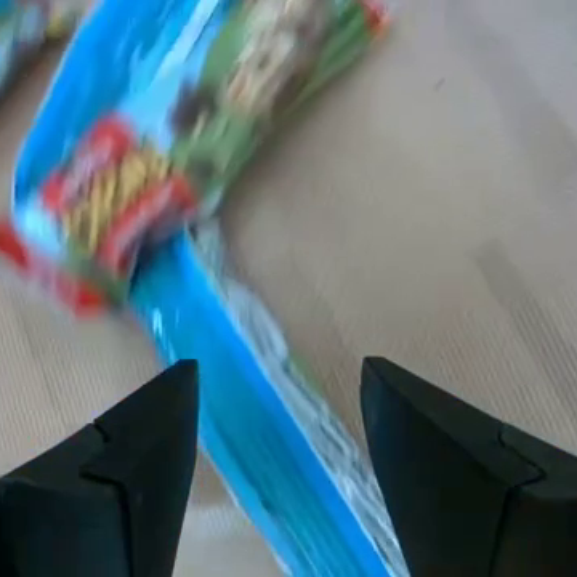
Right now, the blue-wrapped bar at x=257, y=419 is 0.03 meters from the gripper tips.
